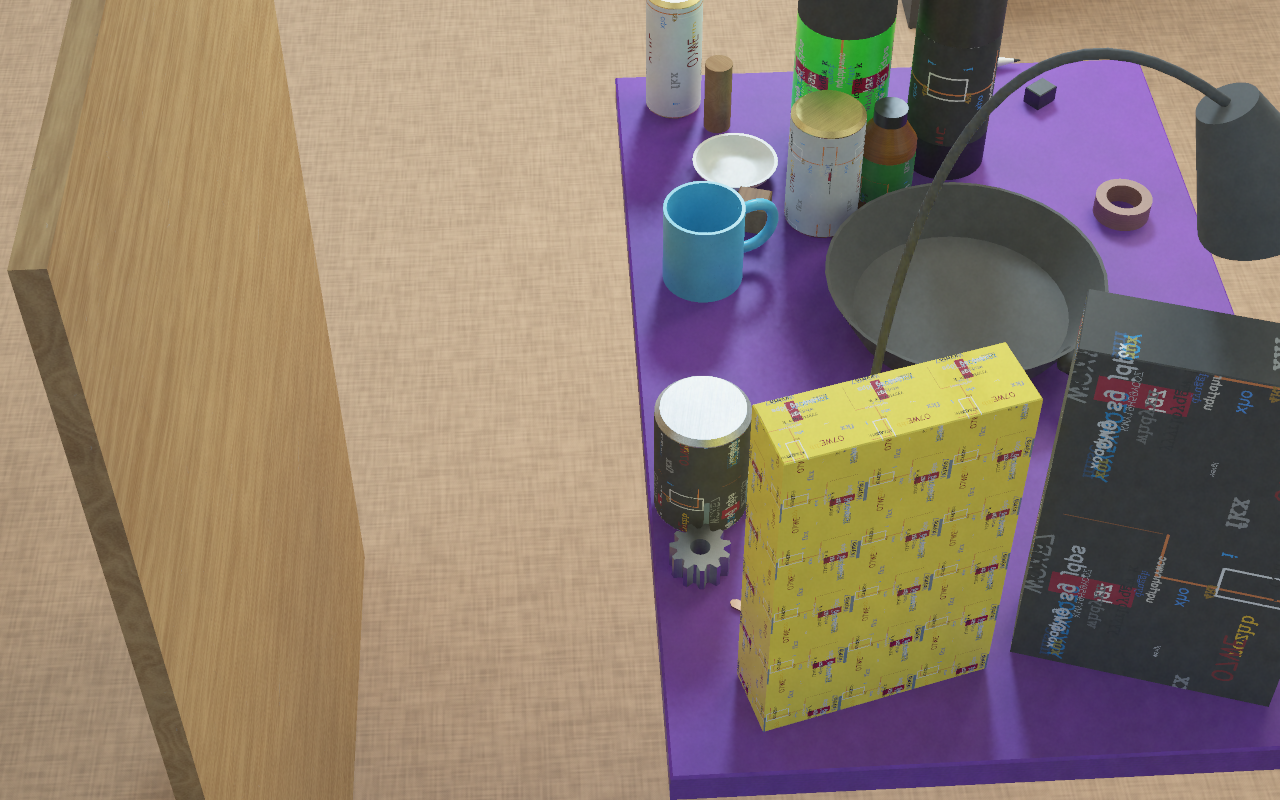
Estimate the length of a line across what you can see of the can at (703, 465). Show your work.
Actual span ≈ 11.6 cm
Edge pixels: (703, 376), (703, 525)
Span in the image = 525 - 376 = 149 px
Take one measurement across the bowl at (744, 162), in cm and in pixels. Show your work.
Actual span ≈ 7.4 cm
Edge pixels: (697, 147), (772, 172)
Span in the image = √((772 - 697)² + (172 - 147)²) = 79 px
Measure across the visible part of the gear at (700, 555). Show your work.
Actual span ≈ 4.7 cm
Edge pixels: (700, 528), (700, 589)
Span in the image = 589 - 528 = 61 px
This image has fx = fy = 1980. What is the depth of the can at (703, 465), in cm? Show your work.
Distance = focal length · actual span / span in the image = 1980 · 11.6 / 149 = 154.1 cm
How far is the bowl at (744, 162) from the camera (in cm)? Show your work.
Distance = focal length · actual span / span in the image = 1980 · 7.4 / 79 = 185.5 cm
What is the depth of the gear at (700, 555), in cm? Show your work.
Distance = focal length · actual span / span in the image = 1980 · 4.7 / 61 = 152.6 cm
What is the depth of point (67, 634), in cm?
239.9
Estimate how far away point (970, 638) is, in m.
1.42
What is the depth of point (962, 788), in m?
2.25
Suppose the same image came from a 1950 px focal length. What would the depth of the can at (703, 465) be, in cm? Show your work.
Distance = focal length · actual span / span in the image = 1950 · 11.6 / 149 = 151.8 cm
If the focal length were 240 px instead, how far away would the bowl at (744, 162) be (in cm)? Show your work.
Distance = focal length · actual span / span in the image = 240 · 7.4 / 79 = 22.5 cm
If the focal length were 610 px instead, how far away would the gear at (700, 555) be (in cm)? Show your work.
Distance = focal length · actual span / span in the image = 610 · 4.7 / 61 = 47.0 cm
